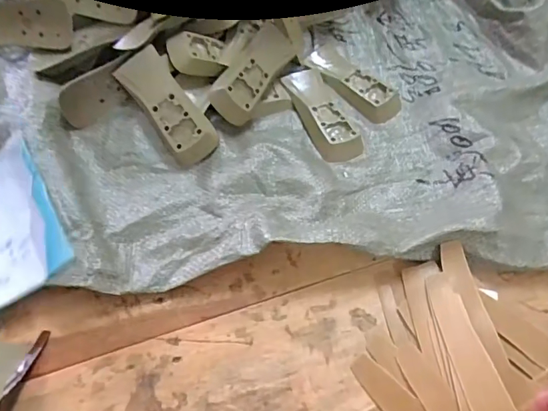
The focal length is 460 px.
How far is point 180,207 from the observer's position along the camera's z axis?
40.2cm

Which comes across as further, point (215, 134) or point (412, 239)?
point (215, 134)

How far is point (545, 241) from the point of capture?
1.285 ft

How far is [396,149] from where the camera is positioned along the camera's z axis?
1.458ft

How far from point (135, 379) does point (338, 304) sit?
0.160 m

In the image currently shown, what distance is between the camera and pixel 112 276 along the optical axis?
0.353m

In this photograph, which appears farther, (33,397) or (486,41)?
(486,41)

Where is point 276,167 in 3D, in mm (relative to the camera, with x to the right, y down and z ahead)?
(2, -34, 409)

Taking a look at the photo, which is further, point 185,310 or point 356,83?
point 356,83

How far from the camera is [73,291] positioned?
0.364 m

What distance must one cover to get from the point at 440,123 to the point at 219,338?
0.288 meters

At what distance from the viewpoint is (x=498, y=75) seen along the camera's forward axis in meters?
0.492

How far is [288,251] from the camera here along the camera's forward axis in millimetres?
386

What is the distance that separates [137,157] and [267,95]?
0.458 feet

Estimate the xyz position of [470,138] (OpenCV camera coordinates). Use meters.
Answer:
(0.182, -0.062, 0.429)

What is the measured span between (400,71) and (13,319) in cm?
43.0

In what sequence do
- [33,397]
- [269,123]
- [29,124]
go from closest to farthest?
[33,397] < [29,124] < [269,123]

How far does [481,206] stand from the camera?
38.1 cm

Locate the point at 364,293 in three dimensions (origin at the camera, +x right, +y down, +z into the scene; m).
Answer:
(0.072, 0.070, 0.370)

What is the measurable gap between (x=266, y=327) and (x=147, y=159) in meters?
0.187

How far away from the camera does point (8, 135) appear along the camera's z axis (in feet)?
1.288

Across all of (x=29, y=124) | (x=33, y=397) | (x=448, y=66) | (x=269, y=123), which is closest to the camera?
(x=33, y=397)

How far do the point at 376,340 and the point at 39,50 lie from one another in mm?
422
